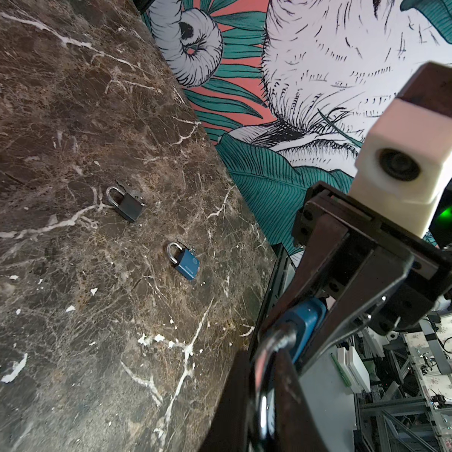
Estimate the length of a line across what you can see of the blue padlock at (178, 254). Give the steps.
True span: about 6.4 cm
Opposite edges: (168, 243), (196, 274)
Span in pixels = sqrt((196 - 168)^2 + (274 - 243)^2) = 42 px
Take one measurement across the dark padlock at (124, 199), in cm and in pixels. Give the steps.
True span: about 5.3 cm
Opposite edges: (111, 186), (139, 214)
Span in pixels = sqrt((139 - 111)^2 + (214 - 186)^2) = 40 px
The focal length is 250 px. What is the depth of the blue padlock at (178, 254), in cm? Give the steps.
Distance from the camera = focal length * true span / span in pixels = 250 * 6.4 / 42 = 38.1 cm
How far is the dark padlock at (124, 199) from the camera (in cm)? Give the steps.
Distance from the camera = focal length * true span / span in pixels = 250 * 5.3 / 40 = 33.1 cm
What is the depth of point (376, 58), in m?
0.585
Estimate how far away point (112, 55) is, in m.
0.459
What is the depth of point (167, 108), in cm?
54.9
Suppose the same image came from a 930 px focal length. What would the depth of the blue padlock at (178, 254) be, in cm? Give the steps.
Distance from the camera = focal length * true span / span in pixels = 930 * 6.4 / 42 = 141.7 cm
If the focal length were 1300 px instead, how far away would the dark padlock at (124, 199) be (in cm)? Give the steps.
Distance from the camera = focal length * true span / span in pixels = 1300 * 5.3 / 40 = 172.2 cm
